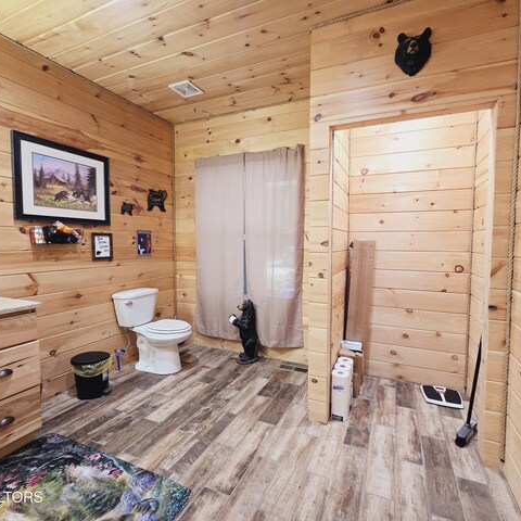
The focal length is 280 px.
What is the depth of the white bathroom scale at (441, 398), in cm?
221.7
